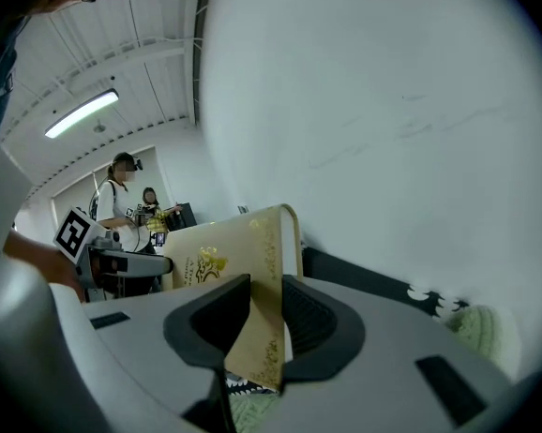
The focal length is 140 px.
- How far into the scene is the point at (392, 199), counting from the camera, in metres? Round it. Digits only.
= 0.22
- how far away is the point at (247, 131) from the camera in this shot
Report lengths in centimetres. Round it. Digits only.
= 70
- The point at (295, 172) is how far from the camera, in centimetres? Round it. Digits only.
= 47
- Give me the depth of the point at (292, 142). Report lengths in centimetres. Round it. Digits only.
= 42
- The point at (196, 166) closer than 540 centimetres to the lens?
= Yep
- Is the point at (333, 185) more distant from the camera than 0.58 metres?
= Nope
